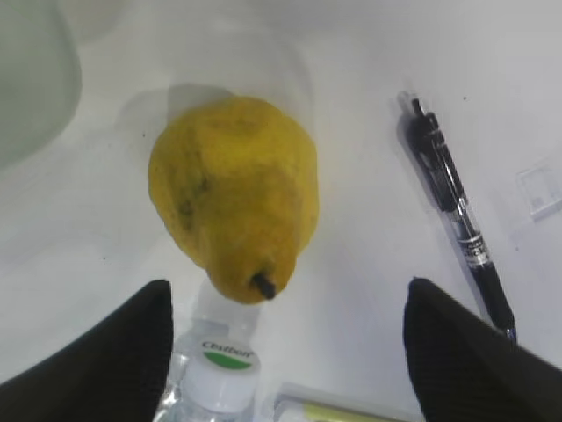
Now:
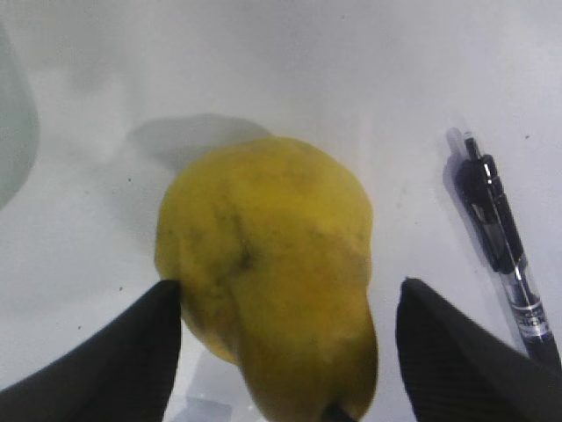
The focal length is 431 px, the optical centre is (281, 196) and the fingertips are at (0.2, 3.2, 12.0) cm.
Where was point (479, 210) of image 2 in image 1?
[425, 158]
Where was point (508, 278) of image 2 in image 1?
[453, 215]
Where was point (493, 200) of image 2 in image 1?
[435, 148]
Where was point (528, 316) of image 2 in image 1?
[471, 248]
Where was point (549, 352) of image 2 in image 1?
[491, 279]
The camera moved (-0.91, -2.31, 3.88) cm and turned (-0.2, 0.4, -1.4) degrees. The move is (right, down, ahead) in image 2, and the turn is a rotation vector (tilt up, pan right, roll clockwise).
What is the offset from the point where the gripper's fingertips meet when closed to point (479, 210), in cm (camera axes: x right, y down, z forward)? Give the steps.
In image 1: (425, 158)
Lens distortion: small
Without the rotation = (425, 158) rotated by (0.2, -0.4, 1.4) degrees = (423, 160)
Shift in x = 423 − 479 = -56 px
Pixels from centre = 423 − 281 = 142 px
Depth = (focal length × move right − pixels from centre × move ahead) / shift = (431 × (-0.91) − 142 × 3.88) / (-56) = (-392.21 − 550.96) / (-56) = -943.17 / (-56) = 16.8 cm
Right of the camera = (x − centre x) × depth / focal length = (479 − 281) × 16.8 / 431 = 7.7 cm
Down from the camera = (y − centre y) × depth / focal length = (210 − 196) × 16.8 / 431 = 0.5 cm
From the fingertips = (right, down, depth) − fingertips = (7.7, 0.5, 16.8) − (0.2, 3.2, 12.0) = (7.5, -2.7, 4.8) cm
If I closed now, would that point be between the fingertips? no
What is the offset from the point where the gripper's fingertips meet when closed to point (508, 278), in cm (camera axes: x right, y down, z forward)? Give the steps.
In image 1: (453, 215)
Lens distortion: small
Without the rotation = (453, 215) rotated by (0.2, -0.4, 1.4) degrees = (449, 218)
Shift in y = 218 − 278 = -60 px
Pixels from centre = 218 − 196 = 22 px
Depth = (focal length × move down − pixels from centre × move ahead) / shift = (431 × (-2.31) − 22 × 3.88) / (-60) = (-995.61 − 85.36) / (-60) = -1080.97 / (-60) = 18.0 cm
Right of the camera = (x − centre x) × depth / focal length = (508 − 281) × 18.0 / 431 = 9.5 cm
Down from the camera = (y − centre y) × depth / focal length = (278 − 196) × 18.0 / 431 = 3.4 cm
From the fingertips = (right, down, depth) − fingertips = (9.5, 3.4, 18.0) − (0.2, 3.2, 12.0) = (9.3, 0.2, 6.0) cm
If I closed now, would that point be between the fingertips? no
